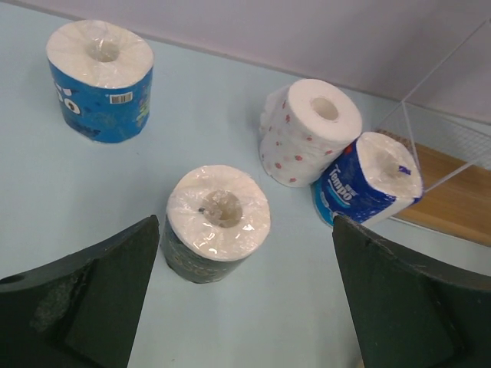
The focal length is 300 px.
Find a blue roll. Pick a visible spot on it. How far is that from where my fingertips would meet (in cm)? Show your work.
Where the fingertips would meet: pixel (244, 221), depth ~ 14.9 cm
Blue roll: pixel (372, 182), depth ~ 35.6 cm
Forward = object depth - fingertip depth = 35.6 - 14.9 = 20.7 cm
Right of the fingertips ~ 15.0 cm
Down from the fingertips ~ -2.3 cm
Distance = sqrt(forward**2 + right**2 + down**2) = sqrt(20.7**2 + 15.0**2 + (-2.3)**2) = 25.7 cm
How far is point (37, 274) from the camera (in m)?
0.080
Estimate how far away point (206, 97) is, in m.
0.486
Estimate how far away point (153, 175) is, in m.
0.388
